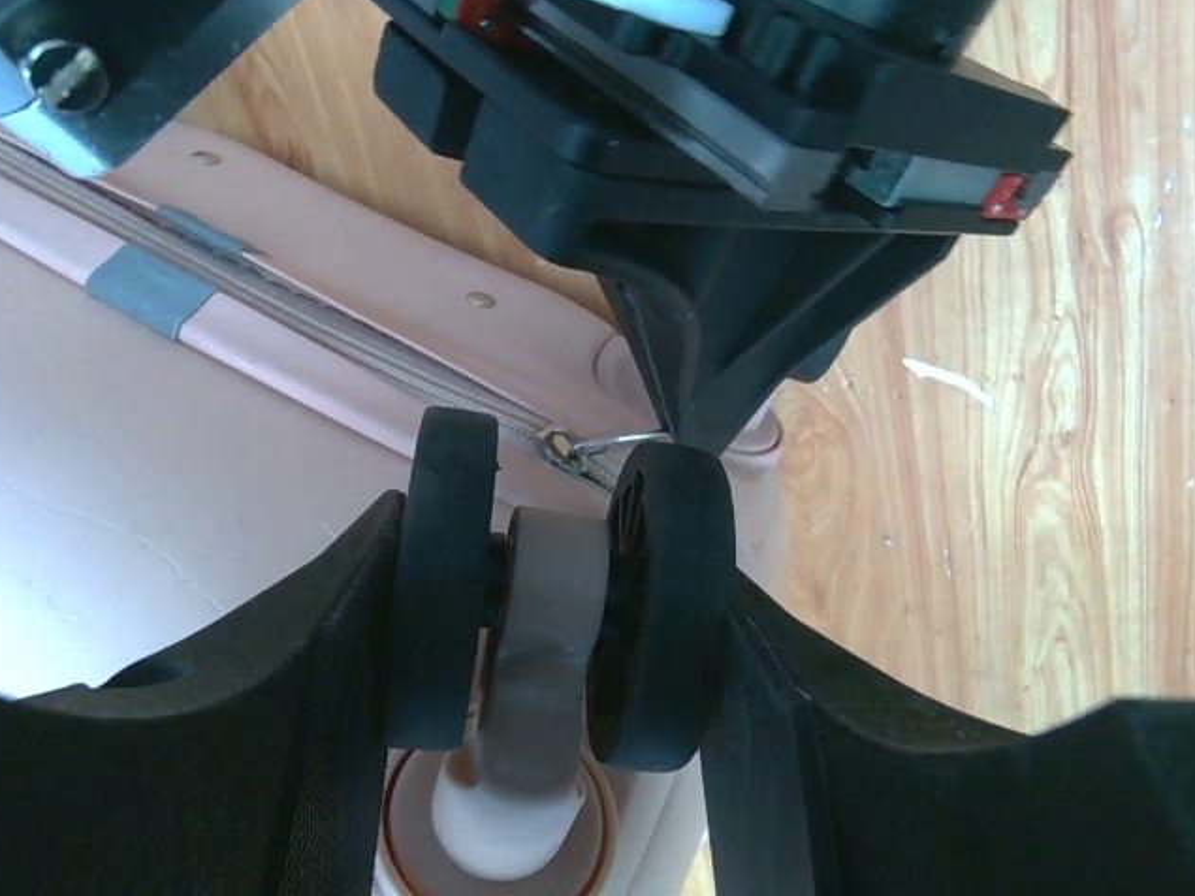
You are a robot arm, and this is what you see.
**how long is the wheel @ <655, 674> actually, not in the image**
Around 4.7 centimeters.

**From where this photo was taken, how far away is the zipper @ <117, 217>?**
Around 23.0 centimeters.

